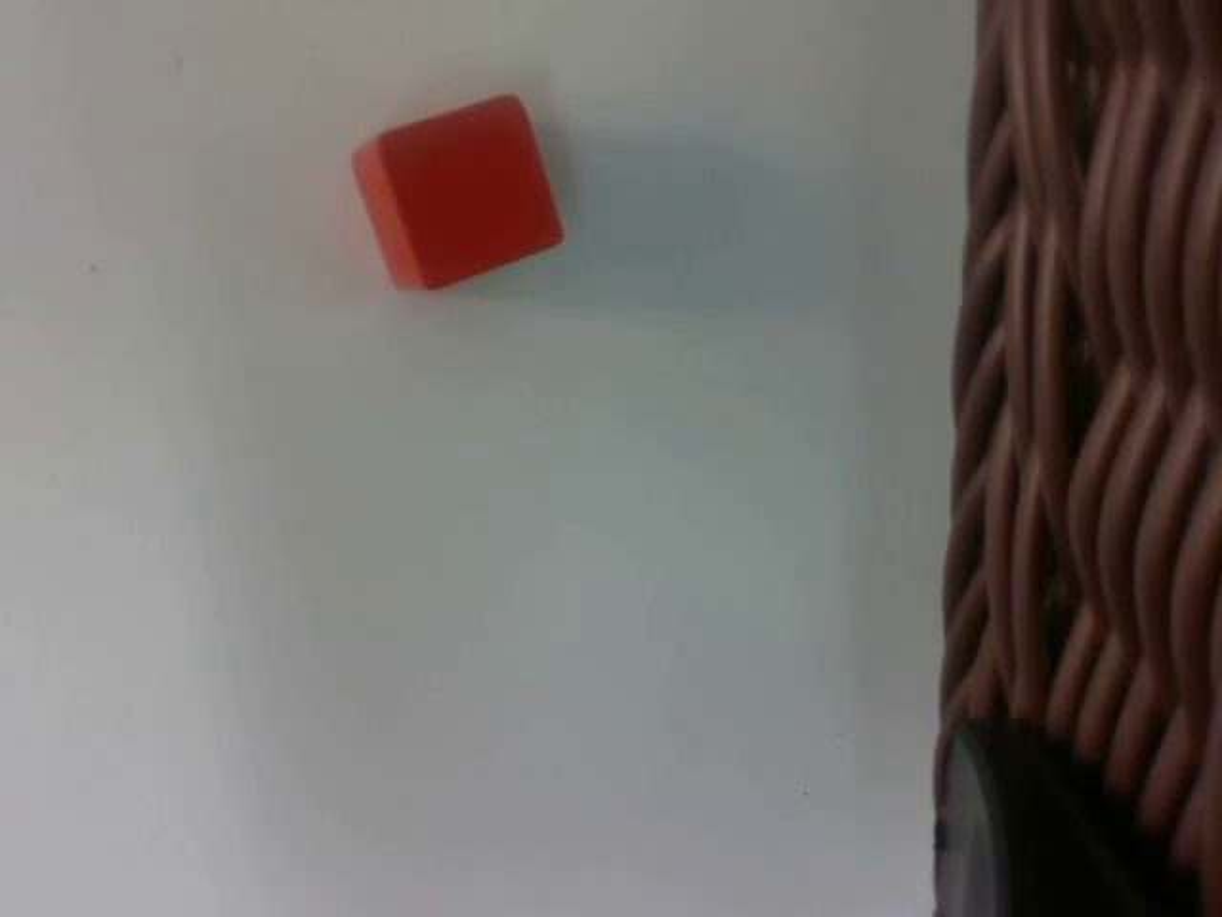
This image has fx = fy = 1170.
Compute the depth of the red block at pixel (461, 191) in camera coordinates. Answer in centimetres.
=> Approximately 22 centimetres.
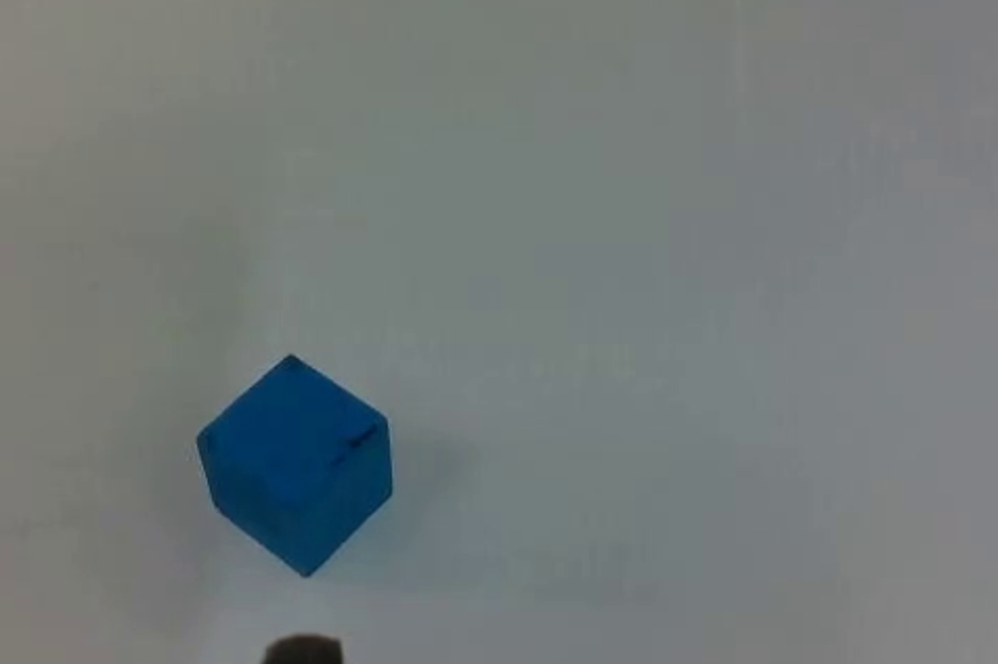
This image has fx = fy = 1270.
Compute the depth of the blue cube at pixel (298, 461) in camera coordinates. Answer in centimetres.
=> Approximately 44 centimetres.
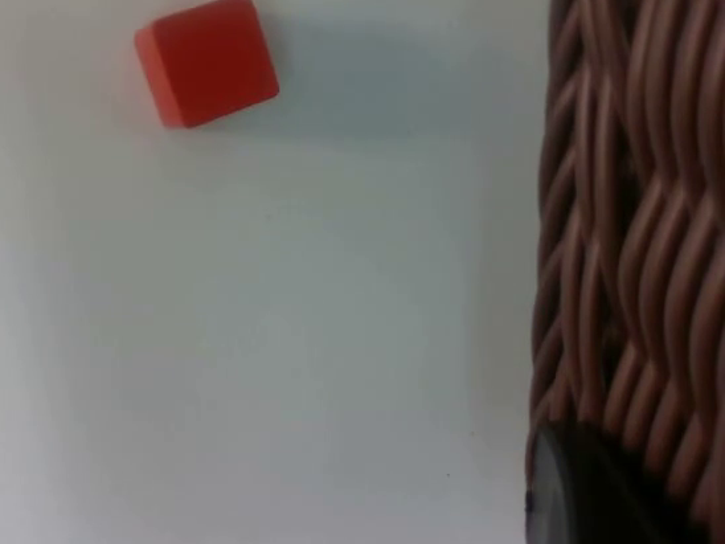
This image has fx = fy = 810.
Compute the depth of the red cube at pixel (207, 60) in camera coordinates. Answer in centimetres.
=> Approximately 22 centimetres.
